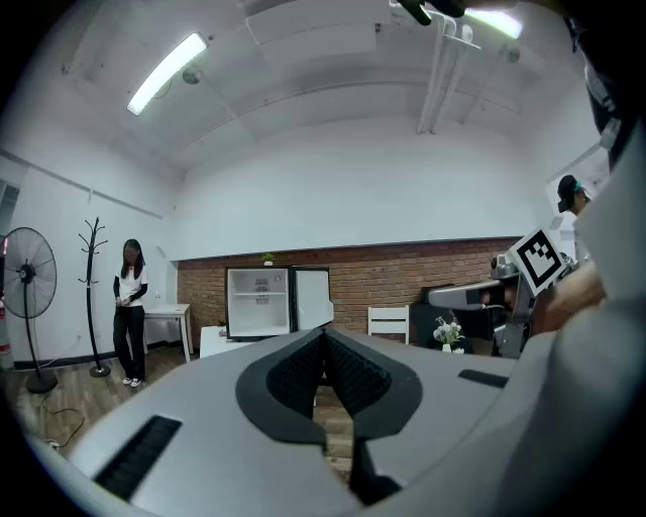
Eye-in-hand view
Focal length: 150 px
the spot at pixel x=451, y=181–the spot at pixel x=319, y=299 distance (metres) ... 1.80
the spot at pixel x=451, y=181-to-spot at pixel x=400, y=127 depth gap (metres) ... 0.21
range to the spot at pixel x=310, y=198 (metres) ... 1.51
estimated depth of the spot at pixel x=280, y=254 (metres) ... 1.62
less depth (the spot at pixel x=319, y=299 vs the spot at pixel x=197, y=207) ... spot at pixel x=319, y=299
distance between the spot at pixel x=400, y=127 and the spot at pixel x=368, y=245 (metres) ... 1.61
